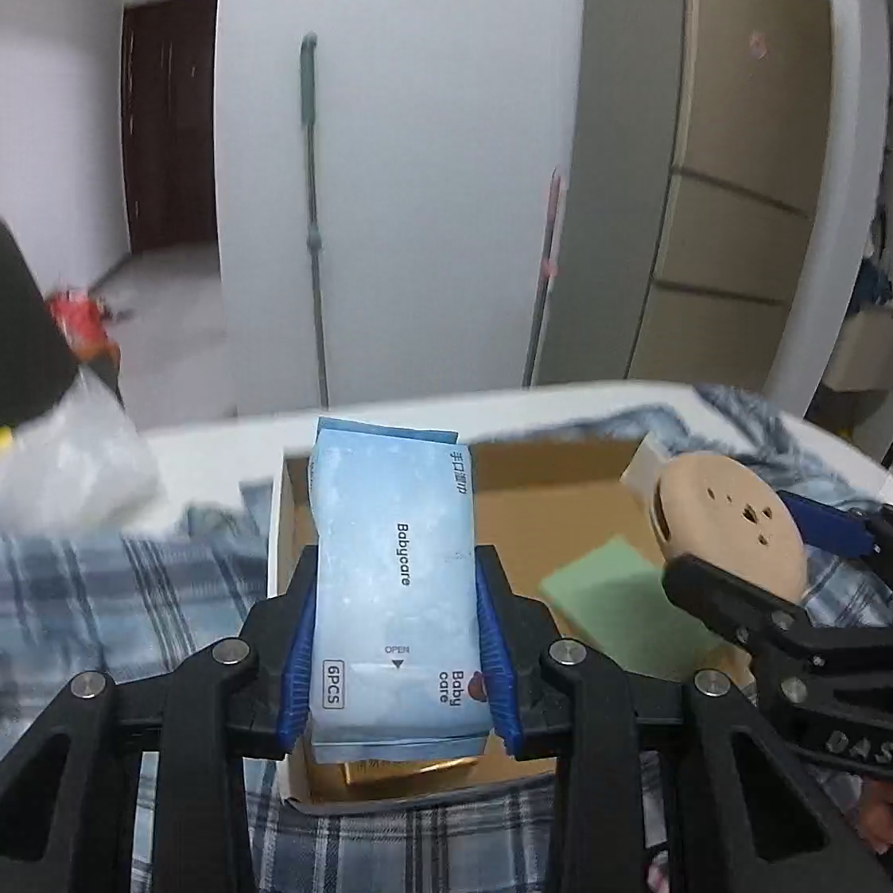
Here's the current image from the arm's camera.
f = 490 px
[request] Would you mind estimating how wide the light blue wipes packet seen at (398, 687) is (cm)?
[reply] 3.5 cm
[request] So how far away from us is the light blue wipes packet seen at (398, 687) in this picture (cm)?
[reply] 9.2 cm
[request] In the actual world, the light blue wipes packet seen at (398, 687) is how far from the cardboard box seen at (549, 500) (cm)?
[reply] 23.0 cm
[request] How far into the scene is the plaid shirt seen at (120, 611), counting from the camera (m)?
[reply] 0.182 m
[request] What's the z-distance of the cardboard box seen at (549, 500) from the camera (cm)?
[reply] 30.2 cm
